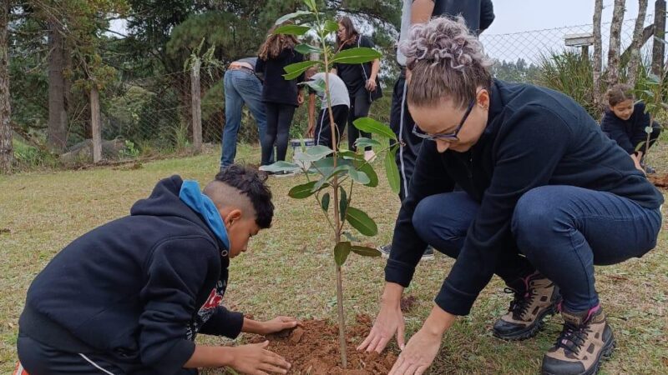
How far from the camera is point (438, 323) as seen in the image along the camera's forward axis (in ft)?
5.14

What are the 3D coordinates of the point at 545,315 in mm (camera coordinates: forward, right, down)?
(2029, 775, 469)

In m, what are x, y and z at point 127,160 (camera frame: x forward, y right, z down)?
(9.08, -3.39, -0.44)

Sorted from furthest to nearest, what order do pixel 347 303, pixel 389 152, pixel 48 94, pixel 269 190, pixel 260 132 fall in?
pixel 48 94
pixel 260 132
pixel 347 303
pixel 269 190
pixel 389 152

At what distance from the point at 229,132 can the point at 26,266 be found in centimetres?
297

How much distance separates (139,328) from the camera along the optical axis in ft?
4.85

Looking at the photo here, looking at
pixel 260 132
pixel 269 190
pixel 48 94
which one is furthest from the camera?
pixel 48 94

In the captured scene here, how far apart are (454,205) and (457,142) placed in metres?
0.43

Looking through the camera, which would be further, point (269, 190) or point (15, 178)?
point (15, 178)

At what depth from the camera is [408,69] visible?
154 centimetres

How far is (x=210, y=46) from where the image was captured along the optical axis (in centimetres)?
1109

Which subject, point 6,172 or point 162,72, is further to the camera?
point 162,72

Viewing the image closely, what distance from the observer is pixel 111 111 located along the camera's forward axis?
12617 millimetres

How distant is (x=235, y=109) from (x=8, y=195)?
2.52 metres

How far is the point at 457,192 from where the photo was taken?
6.60 ft

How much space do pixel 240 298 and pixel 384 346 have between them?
0.89 metres

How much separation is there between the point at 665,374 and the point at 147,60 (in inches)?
499

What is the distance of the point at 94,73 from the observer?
28.6ft

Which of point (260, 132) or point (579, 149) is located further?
point (260, 132)

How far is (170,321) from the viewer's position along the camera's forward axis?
140cm

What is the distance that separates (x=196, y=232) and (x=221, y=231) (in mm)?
118

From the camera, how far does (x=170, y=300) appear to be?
1384 millimetres

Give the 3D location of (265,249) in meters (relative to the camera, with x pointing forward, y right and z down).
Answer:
(3.24, -0.40, 0.36)
